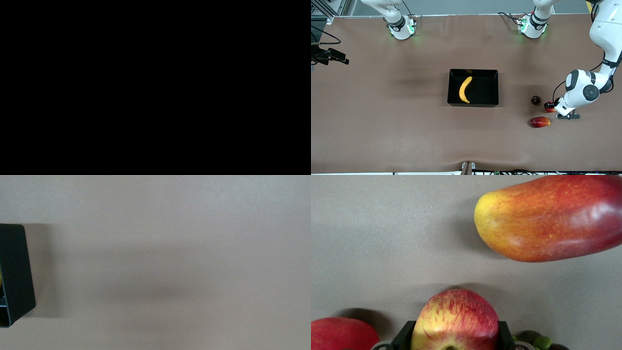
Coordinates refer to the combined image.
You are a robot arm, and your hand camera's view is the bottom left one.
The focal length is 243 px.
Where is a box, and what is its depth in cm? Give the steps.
Pixel: (15, 276)
Opposite edges: (13, 224), (13, 324)
Apparent size = 324 - 224 = 100 px
True size ~ 23.2 cm
Distance from the camera = focal length * true size / apparent size = 243 * 23.2 / 100 = 56.4 cm
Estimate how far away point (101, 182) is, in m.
0.562
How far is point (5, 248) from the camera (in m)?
0.528
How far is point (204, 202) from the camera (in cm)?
56.0
